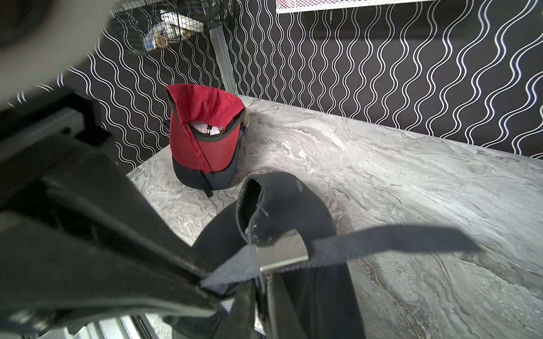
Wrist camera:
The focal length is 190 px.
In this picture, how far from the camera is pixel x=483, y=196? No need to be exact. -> I'd estimate 15in.
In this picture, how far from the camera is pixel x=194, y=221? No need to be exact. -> I'd estimate 18in.
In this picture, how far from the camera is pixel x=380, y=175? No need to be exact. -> I'd estimate 18in.
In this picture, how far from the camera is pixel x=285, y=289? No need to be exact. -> I'd estimate 3in.
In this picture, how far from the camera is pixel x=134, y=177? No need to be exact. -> I'd estimate 24in.
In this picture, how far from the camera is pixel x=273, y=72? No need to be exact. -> I'd estimate 30in.
